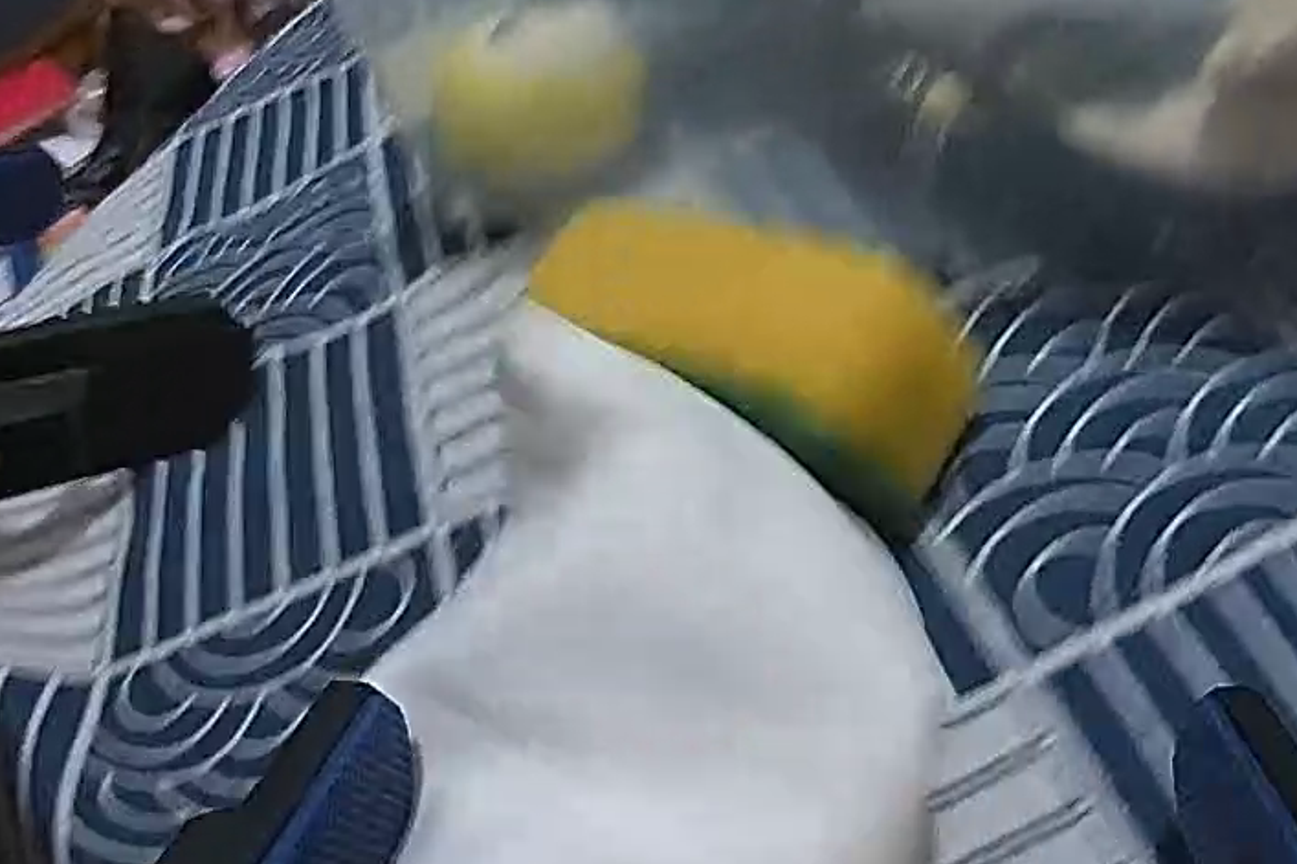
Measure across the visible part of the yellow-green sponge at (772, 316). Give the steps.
Physical size ~ 6.4 cm
Endpoints: (601, 204), (960, 440)
Apparent size = sqrt((960 - 601)**2 + (440 - 204)**2) = 430 px
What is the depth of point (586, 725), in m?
0.103
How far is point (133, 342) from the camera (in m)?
0.113
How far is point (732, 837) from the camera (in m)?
0.096
